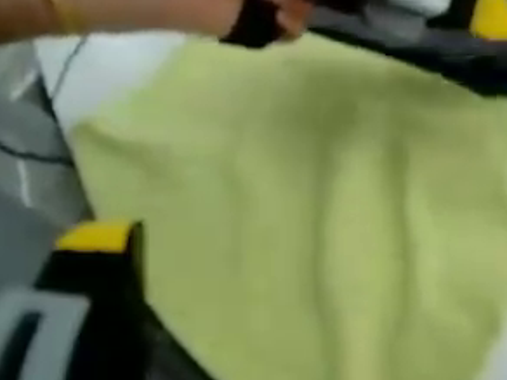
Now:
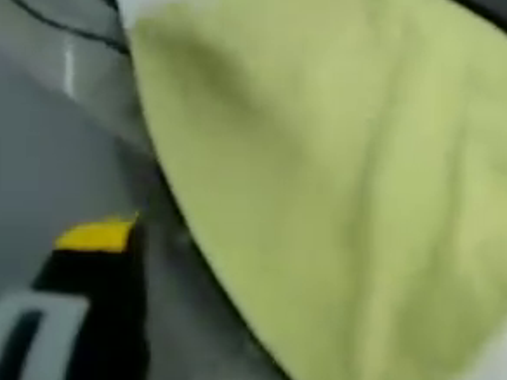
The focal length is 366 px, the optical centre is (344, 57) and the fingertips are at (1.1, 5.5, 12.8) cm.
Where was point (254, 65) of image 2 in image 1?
[191, 150]
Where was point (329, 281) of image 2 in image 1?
[305, 345]
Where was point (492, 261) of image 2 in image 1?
[459, 290]
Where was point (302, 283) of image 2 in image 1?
[281, 352]
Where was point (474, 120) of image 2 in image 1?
[410, 158]
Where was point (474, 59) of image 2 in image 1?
[397, 100]
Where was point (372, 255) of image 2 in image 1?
[340, 312]
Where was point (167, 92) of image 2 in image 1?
[114, 189]
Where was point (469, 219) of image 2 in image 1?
[426, 257]
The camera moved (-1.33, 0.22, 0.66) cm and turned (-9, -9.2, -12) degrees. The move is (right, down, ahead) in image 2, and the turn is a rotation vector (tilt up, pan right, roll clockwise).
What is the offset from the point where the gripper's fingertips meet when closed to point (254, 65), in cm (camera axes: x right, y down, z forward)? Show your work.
Same point in image 1: (191, 150)
Lens distortion: too large to triangulate
Estimated depth ≈ 26.2 cm
Right of the camera ≈ -6.6 cm
Down from the camera ≈ 0.6 cm
Offset = (right, down, depth) - fingertips = (-6.6, 0.6, 26.2) - (1.1, 5.5, 12.8) = (-7.7, -4.9, 13.4) cm
If I closed now, would that point be between the fingertips? no
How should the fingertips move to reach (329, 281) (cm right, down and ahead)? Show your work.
Same point in image 1: (305, 345)
Lens distortion: too large to triangulate
Estimated depth ≈ 15.1 cm
Right of the camera ≈ -0.7 cm
Down from the camera ≈ 10.7 cm
Offset = (right, down, depth) - fingertips = (-0.7, 10.7, 15.1) - (1.1, 5.5, 12.8) = (-1.8, 5.2, 2.3) cm
If I closed now, would that point be between the fingertips? no
